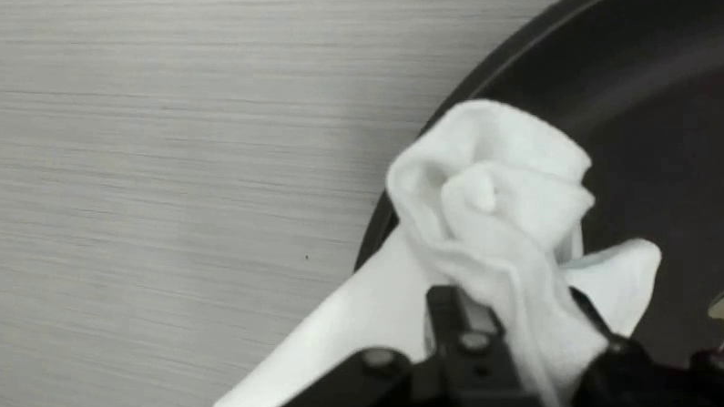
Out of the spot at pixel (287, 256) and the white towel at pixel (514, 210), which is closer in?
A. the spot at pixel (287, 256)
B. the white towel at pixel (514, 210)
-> B
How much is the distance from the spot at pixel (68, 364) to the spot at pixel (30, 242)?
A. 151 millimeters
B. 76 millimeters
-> B
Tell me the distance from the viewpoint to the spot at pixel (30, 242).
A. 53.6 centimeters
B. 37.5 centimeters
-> B
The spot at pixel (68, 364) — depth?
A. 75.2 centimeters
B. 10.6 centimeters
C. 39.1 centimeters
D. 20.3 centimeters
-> C
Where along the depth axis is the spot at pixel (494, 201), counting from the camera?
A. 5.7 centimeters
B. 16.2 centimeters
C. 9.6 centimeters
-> B
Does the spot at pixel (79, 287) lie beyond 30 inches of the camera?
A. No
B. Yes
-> A
